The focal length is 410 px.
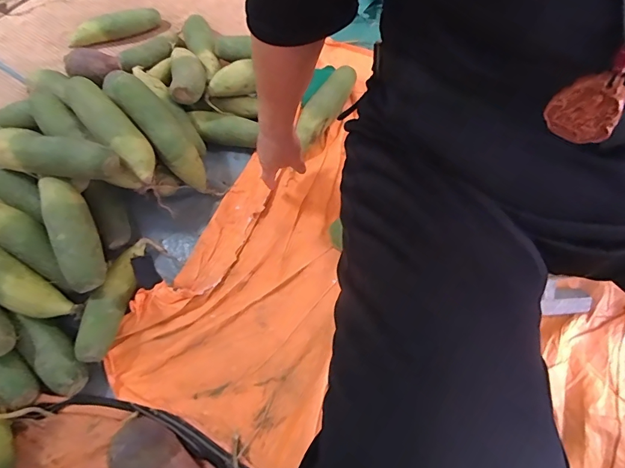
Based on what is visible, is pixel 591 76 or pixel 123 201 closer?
pixel 591 76

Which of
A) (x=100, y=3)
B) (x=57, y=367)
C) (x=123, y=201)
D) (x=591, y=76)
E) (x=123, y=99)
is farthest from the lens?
(x=100, y=3)

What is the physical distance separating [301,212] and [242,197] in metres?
0.105

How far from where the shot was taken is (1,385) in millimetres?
565

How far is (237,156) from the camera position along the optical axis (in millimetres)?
768

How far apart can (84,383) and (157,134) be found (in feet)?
1.211

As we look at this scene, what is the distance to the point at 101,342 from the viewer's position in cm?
58.9

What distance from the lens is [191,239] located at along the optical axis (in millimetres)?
696

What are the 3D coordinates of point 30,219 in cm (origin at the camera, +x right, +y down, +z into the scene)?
(-41.1, -2.4, 61.6)

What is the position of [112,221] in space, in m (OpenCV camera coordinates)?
(-0.323, -0.023, 0.676)

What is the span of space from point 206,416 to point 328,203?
0.362m

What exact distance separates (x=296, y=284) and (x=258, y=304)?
0.212 feet

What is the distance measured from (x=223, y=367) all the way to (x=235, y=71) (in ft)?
1.644

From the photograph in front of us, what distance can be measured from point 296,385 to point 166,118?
0.451 metres

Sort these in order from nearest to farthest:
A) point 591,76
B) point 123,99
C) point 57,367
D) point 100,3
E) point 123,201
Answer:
point 591,76 < point 57,367 < point 123,99 < point 123,201 < point 100,3

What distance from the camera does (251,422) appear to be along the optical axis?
583mm

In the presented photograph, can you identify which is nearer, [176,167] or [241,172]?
[176,167]

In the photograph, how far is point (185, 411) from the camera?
59.3 cm

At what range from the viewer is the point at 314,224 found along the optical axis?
68.9 centimetres

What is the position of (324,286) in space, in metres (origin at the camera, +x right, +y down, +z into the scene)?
(0.019, 0.079, 0.646)

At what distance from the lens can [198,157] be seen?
693 millimetres

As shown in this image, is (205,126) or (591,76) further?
(205,126)

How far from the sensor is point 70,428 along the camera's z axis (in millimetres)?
593
